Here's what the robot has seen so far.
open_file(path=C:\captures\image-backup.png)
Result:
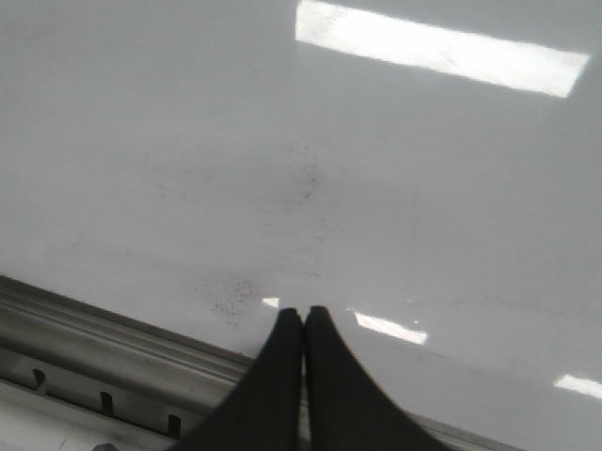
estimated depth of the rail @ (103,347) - 15 cm.
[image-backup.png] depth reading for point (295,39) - 16 cm.
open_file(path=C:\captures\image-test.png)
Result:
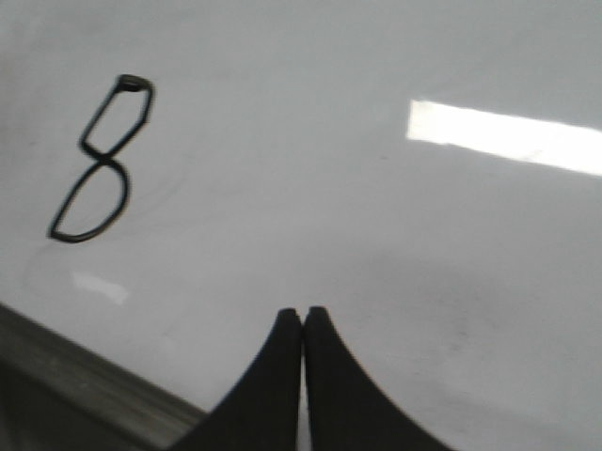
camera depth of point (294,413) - 7 cm.
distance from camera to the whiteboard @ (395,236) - 18 cm.
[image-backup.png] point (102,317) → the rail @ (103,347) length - 1 cm.
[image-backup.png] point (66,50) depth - 17 cm.
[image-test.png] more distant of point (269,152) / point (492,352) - Point (269,152).
